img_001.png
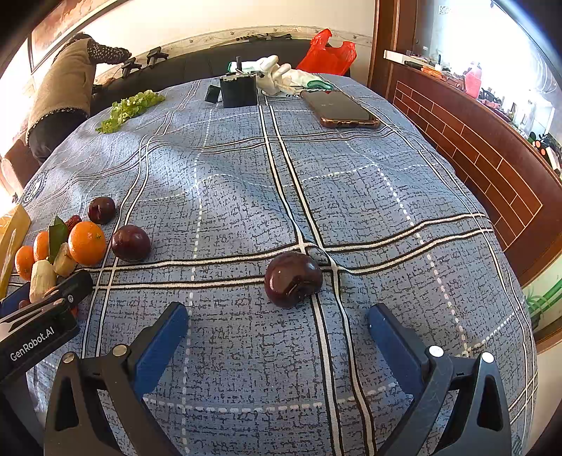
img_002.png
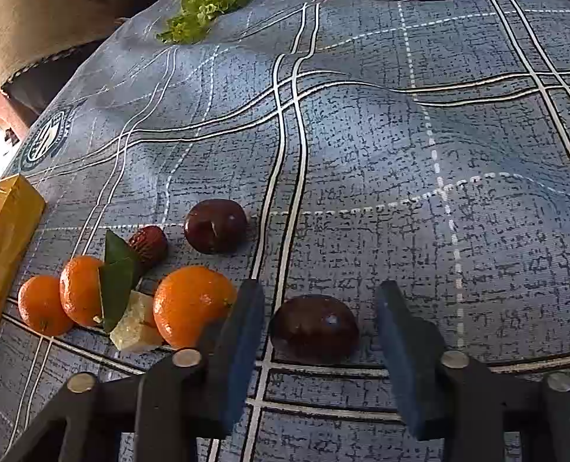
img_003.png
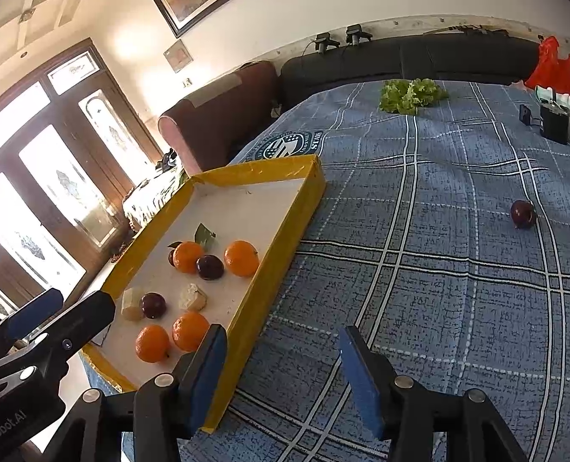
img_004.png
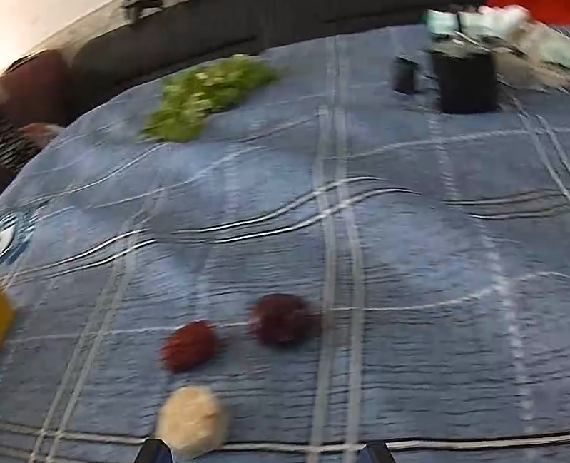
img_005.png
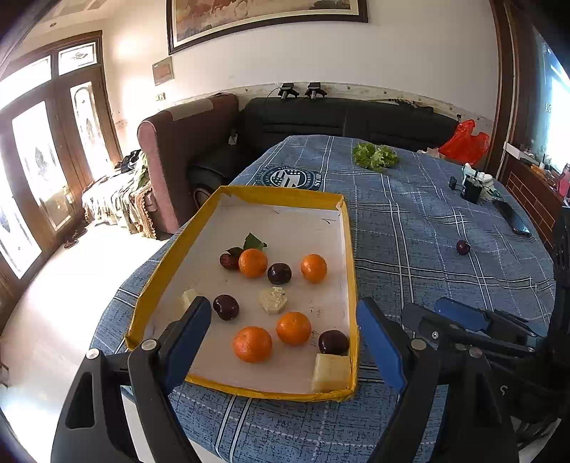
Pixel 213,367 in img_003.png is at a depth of 8.8 centimeters.
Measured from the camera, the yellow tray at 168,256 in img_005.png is 25.4 centimeters away.
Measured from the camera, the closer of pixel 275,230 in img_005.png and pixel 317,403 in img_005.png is pixel 317,403 in img_005.png.
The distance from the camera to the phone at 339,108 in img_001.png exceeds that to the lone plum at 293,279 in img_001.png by 14.1 centimeters.
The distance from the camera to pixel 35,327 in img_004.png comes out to 27.6 centimeters.
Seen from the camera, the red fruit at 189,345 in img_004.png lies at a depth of 20.1 centimeters.
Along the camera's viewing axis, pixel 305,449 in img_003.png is 11.8 centimeters out.
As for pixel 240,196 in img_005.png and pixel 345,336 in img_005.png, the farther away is pixel 240,196 in img_005.png.
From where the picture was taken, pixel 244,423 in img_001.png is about 7.2 centimeters away.
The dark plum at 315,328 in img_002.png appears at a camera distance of 11.1 centimeters.
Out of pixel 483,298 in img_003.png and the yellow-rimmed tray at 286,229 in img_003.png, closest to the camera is pixel 483,298 in img_003.png.
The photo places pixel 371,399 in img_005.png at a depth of 15.7 centimeters.
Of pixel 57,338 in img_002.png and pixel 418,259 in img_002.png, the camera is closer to pixel 418,259 in img_002.png.
